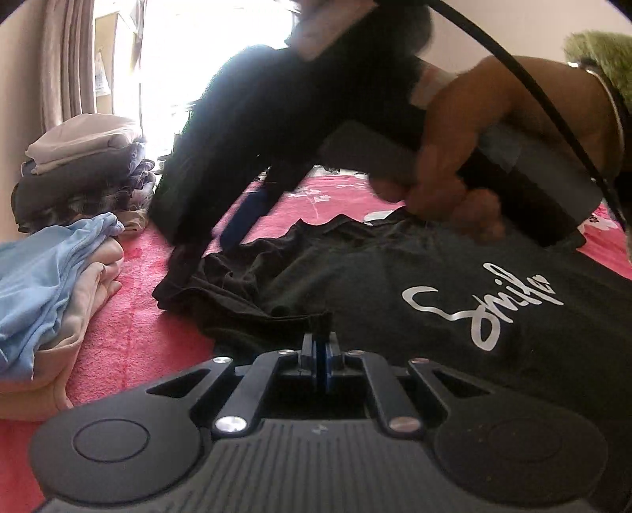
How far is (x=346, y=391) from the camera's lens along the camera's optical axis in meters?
0.090

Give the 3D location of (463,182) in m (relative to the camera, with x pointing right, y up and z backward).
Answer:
(0.060, 0.036, -0.108)

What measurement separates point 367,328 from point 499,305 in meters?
0.119

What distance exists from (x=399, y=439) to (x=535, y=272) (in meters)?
0.298

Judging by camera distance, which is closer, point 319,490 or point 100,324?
point 319,490

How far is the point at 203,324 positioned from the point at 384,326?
12.9 centimetres

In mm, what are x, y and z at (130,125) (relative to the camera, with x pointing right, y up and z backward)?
(-363, 282, -437)

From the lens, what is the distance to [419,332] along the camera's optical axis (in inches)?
7.67

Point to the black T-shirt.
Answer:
(415, 292)

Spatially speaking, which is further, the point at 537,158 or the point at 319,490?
the point at 537,158

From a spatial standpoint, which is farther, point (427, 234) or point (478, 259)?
point (427, 234)

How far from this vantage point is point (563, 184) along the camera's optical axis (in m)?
0.090

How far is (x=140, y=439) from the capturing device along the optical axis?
0.048m

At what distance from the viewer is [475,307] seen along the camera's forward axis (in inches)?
8.47

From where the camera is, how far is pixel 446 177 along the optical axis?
0.106 m

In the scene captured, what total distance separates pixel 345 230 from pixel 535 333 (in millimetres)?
255

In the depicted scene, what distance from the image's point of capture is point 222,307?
0.655 feet

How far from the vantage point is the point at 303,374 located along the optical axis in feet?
0.300
